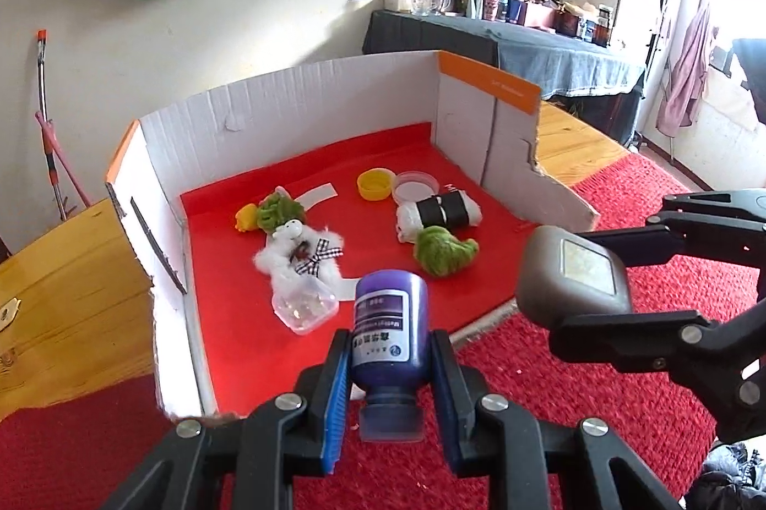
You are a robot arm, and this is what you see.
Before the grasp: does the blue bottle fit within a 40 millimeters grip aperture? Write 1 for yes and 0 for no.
1

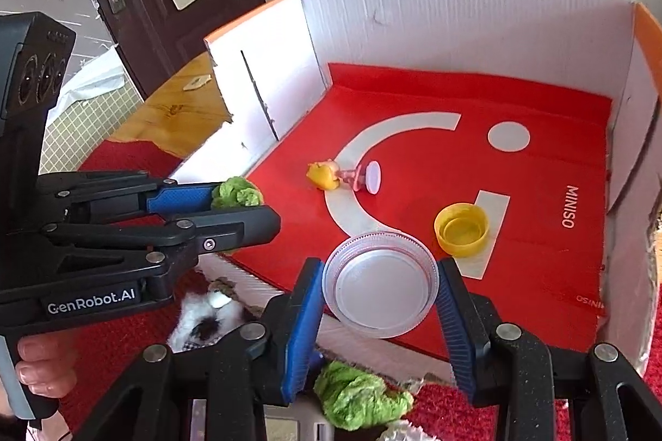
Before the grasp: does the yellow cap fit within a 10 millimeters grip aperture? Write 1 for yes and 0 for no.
0

